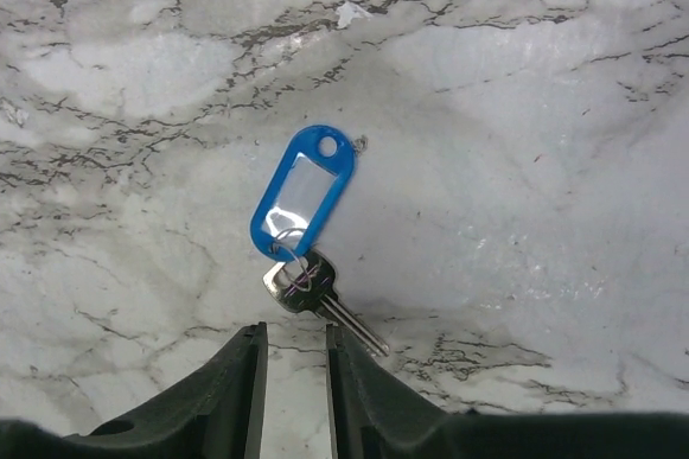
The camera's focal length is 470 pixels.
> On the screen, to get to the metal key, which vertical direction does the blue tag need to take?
Down.
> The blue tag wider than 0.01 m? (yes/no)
Yes.
